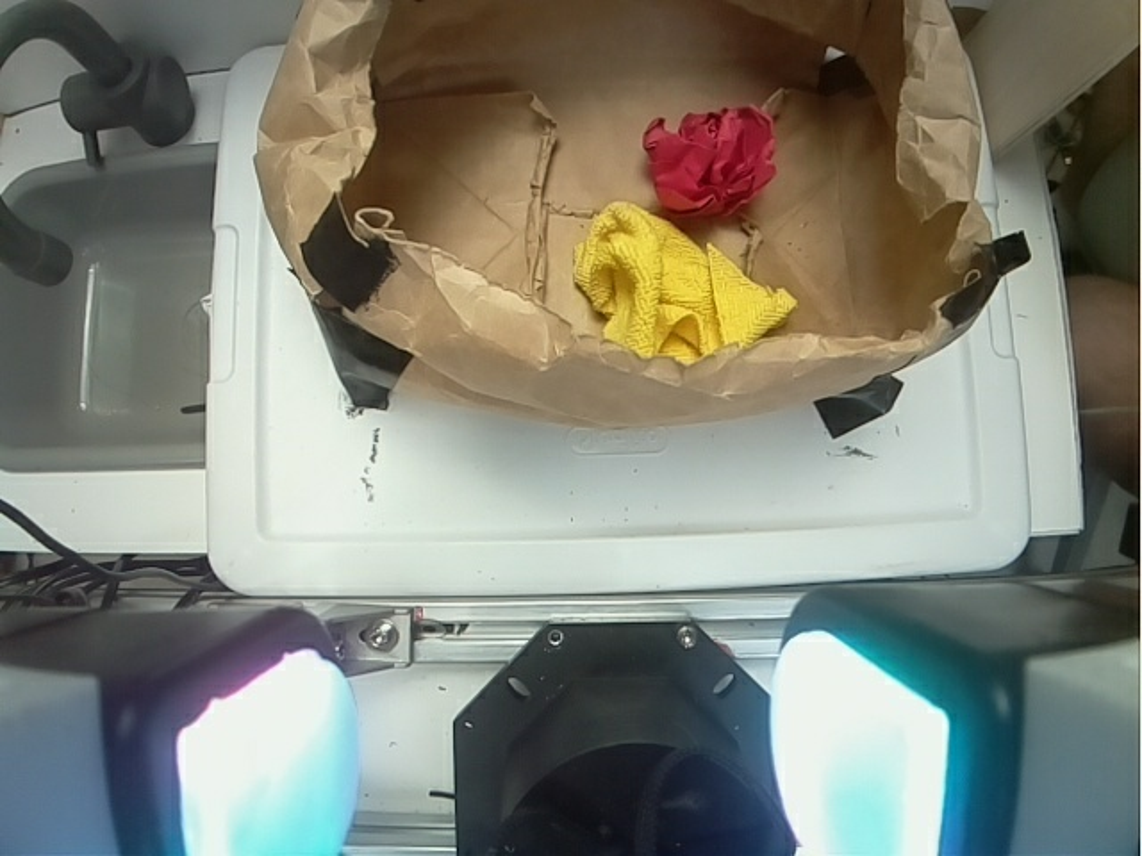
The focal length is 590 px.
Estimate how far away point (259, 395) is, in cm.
30.0
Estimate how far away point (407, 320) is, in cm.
18.0
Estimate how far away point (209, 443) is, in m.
0.30
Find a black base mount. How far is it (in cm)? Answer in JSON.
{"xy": [618, 733], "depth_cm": 20.4}
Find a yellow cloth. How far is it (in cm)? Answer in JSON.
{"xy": [671, 286], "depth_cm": 27.3}
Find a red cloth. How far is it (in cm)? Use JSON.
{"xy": [714, 163], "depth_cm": 26.3}
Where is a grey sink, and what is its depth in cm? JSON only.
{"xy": [100, 304], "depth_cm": 32.6}
